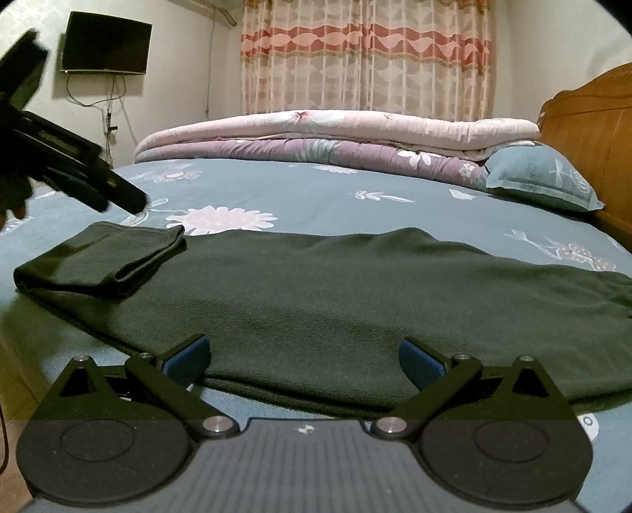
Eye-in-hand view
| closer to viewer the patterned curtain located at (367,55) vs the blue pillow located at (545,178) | The blue pillow |
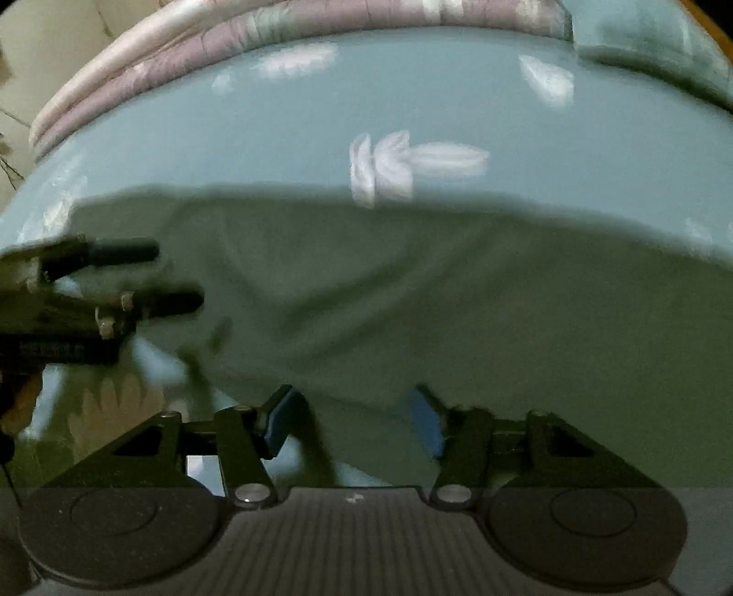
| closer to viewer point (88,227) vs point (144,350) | Point (144,350) |
